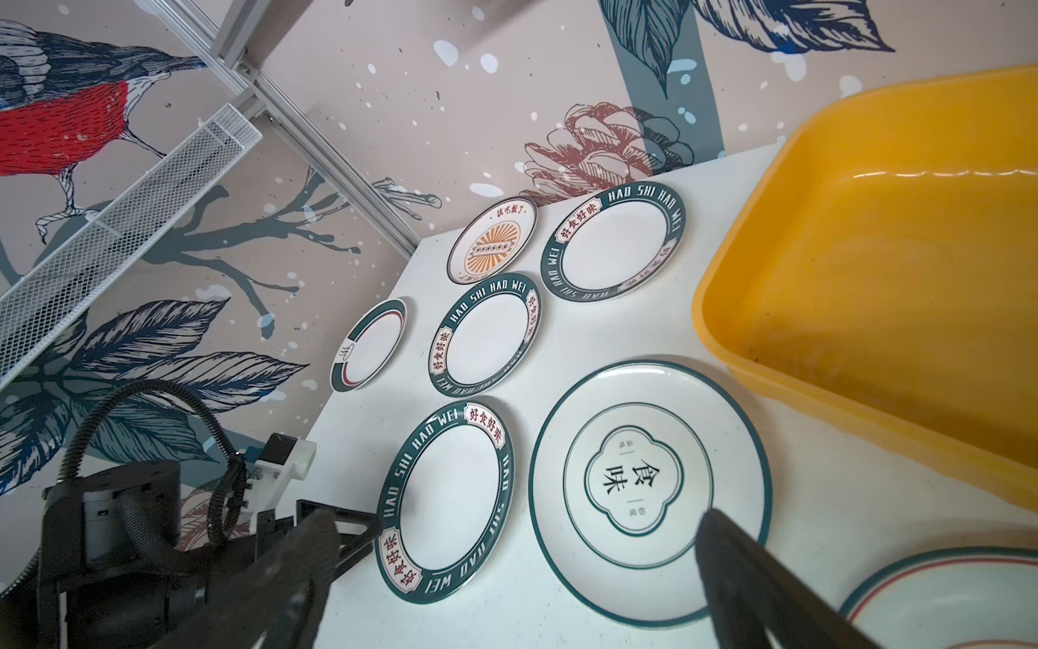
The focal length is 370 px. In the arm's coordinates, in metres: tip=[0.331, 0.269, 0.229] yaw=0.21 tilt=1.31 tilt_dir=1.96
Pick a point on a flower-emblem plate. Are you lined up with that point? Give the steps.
Flower-emblem plate: pixel (649, 491)
Where the gripper would land if lowered vertically: (704, 628)
Error right in the image ≈ -0.012 m
Error up in the image ≈ 0.078 m
Image right, in the arm's axes = (cos(yaw), sin(yaw)) = (cos(0.21), sin(0.21)) = (0.978, 0.208)
Image up, in the arm's axes = (-sin(yaw), cos(yaw)) = (-0.208, 0.978)
Move = error right · image right + error up · image up = -0.012 · (0.978, 0.208) + 0.078 · (-0.208, 0.978) = (-0.028, 0.074) m
New position = tip + move = (0.331, 0.269) + (-0.028, 0.074) = (0.303, 0.343) m
Distance to move = √((-0.028)² + 0.074²) = 0.079 m
Lined up (within 0.02 m)? 0.079 ≥ 0.02, so no
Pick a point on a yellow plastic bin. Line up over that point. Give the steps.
Yellow plastic bin: pixel (876, 292)
Where the gripper would land if lowered vertically: (704, 628)
Error right in the image ≈ 0.181 m
Error up in the image ≈ 0.165 m
Image right, in the arm's axes = (cos(yaw), sin(yaw)) = (cos(0.21), sin(0.21)) = (0.978, 0.208)
Image up, in the arm's axes = (-sin(yaw), cos(yaw)) = (-0.208, 0.978)
Move = error right · image right + error up · image up = 0.181 · (0.978, 0.208) + 0.165 · (-0.208, 0.978) = (0.143, 0.199) m
New position = tip + move = (0.331, 0.269) + (0.143, 0.199) = (0.474, 0.468) m
Distance to move = √(0.143² + 0.199²) = 0.245 m
Already lined up (within 0.02 m)? 0.245 ≥ 0.02, so no
